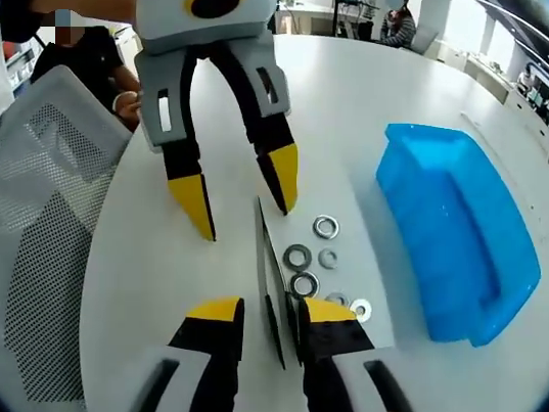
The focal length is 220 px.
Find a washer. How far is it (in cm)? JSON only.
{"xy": [323, 218], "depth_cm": 15.6}
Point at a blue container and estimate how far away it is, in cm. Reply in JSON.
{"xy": [450, 232], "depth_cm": 9.3}
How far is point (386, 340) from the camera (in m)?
0.103
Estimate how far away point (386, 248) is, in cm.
14.1
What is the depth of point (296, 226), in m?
0.154
